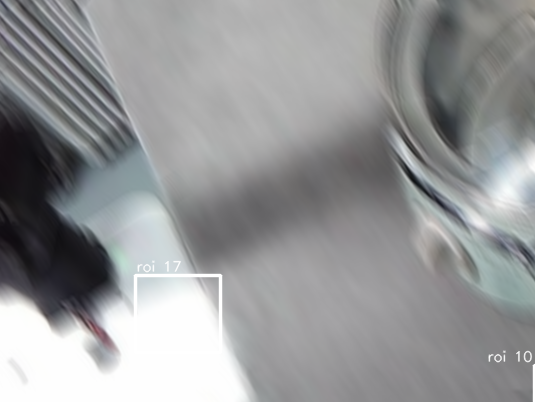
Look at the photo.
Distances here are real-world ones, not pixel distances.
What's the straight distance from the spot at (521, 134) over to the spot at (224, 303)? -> Approximately 22.7 centimetres.
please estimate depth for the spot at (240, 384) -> Approximately 47.4 centimetres.
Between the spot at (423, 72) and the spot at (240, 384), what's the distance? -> Approximately 22.7 centimetres.
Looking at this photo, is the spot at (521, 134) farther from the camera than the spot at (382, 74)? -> Yep.
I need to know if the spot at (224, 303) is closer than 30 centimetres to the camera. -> Nope.
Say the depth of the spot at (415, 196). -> Approximately 37.0 centimetres.
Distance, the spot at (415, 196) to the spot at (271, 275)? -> Approximately 16.5 centimetres.
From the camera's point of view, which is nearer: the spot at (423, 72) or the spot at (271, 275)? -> The spot at (423, 72).
